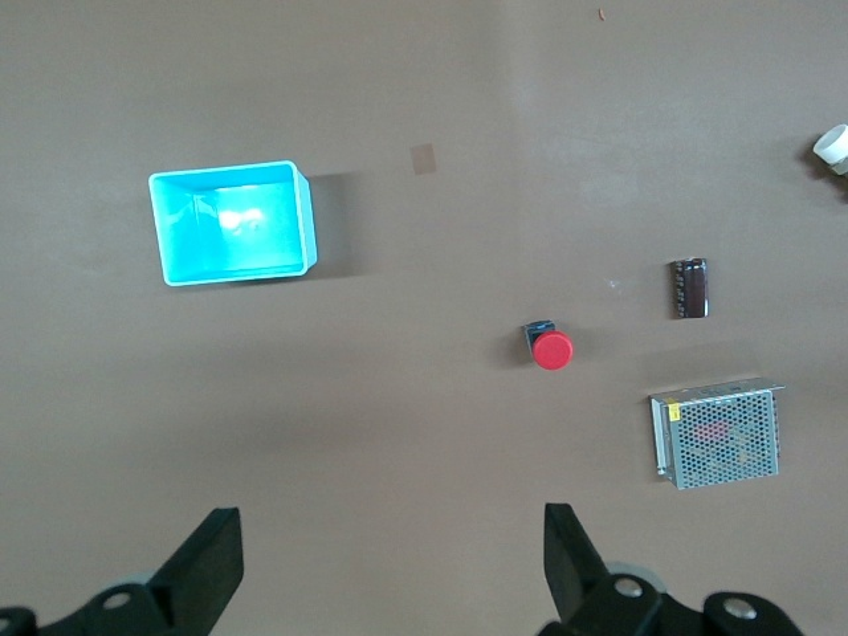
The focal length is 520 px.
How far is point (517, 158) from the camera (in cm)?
54.1
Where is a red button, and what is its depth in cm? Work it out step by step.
Pixel: (551, 347)
Opposite edges: (533, 351), (573, 351)
Size in pixels = 573 − 533 = 40 px
Physical size ≈ 3.8 cm
Depth = focal length × physical size / size in pixels = 520 × 3.8 / 40 = 49.4 cm
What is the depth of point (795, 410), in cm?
57.4
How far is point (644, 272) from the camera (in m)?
0.556
